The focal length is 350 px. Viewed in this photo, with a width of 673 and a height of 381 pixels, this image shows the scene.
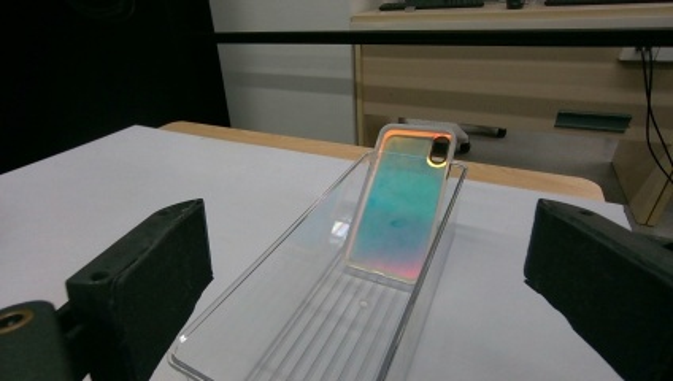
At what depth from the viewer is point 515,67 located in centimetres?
124.0

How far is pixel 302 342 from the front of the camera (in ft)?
0.798

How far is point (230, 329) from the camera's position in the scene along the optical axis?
0.201 metres

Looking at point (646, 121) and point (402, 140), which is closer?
point (402, 140)

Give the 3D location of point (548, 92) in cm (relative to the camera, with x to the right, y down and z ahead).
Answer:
(76.7, -35.2, 123.4)

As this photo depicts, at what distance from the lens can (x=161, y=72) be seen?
1.395 m

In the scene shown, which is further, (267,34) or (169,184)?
(267,34)

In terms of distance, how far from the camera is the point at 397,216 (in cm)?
30.8

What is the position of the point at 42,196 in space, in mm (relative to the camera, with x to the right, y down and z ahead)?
(-394, 8, 459)

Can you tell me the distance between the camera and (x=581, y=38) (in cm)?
87.4

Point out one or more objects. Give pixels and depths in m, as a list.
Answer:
- tray [334,316]: 0.262 m
- phone case [402,203]: 0.311 m

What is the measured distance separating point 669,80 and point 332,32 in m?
1.067

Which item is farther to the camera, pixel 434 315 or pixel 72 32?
pixel 72 32

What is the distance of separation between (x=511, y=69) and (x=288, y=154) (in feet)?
3.553

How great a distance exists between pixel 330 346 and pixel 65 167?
537 mm

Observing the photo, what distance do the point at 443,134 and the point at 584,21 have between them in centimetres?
113.3

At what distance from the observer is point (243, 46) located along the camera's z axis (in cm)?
170.1

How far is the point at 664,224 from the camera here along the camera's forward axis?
1.301m
